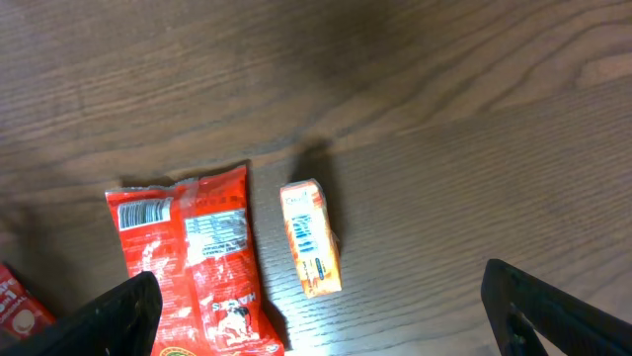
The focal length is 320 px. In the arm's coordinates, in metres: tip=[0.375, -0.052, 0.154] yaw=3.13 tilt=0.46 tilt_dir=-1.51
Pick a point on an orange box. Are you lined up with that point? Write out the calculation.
Orange box: at (308, 230)
Where the gripper would land: (319, 236)
Offset right in the image ≈ -0.008 m
Offset up in the image ≈ 0.004 m
Image right, in the arm's axes = (cos(yaw), sin(yaw)) = (cos(3.13), sin(3.13)) = (-1.000, 0.012)
Image up, in the arm's axes = (-sin(yaw), cos(yaw)) = (-0.012, -1.000)
Move = offset right * image right + offset up * image up = -0.008 * (-1.000, 0.012) + 0.004 * (-0.012, -1.000) = (0.008, -0.004) m
New position = tip + move = (0.375, -0.052) + (0.008, -0.004) = (0.383, -0.056) m
Distance to move = sqrt(0.008^2 + (-0.004)^2) = 0.009 m
Lined up (within 0.02 m)? 0.009 < 0.02, so yes
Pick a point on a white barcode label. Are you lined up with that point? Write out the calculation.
White barcode label: at (141, 213)
Where the gripper would land: (319, 236)
Offset right in the image ≈ -0.132 m
Offset up in the image ≈ 0.011 m
Image right, in the arm's axes = (cos(yaw), sin(yaw)) = (cos(3.13), sin(3.13)) = (-1.000, 0.012)
Image up, in the arm's axes = (-sin(yaw), cos(yaw)) = (-0.012, -1.000)
Move = offset right * image right + offset up * image up = -0.132 * (-1.000, 0.012) + 0.011 * (-0.012, -1.000) = (0.132, -0.013) m
New position = tip + move = (0.375, -0.052) + (0.132, -0.013) = (0.507, -0.065) m
Distance to move = sqrt(0.132^2 + (-0.013)^2) = 0.133 m
Lined up (within 0.02 m)? 0.133 >= 0.02, so no
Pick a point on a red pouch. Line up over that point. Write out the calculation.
Red pouch: at (181, 222)
Where the gripper would land: (319, 236)
Offset right in the image ≈ -0.101 m
Offset up in the image ≈ 0.005 m
Image right, in the arm's axes = (cos(yaw), sin(yaw)) = (cos(3.13), sin(3.13)) = (-1.000, 0.012)
Image up, in the arm's axes = (-sin(yaw), cos(yaw)) = (-0.012, -1.000)
Move = offset right * image right + offset up * image up = -0.101 * (-1.000, 0.012) + 0.005 * (-0.012, -1.000) = (0.101, -0.006) m
New position = tip + move = (0.375, -0.052) + (0.101, -0.006) = (0.476, -0.058) m
Distance to move = sqrt(0.101^2 + (-0.006)^2) = 0.101 m
Lined up before the move (within 0.02 m)? 0.101 >= 0.02, so no
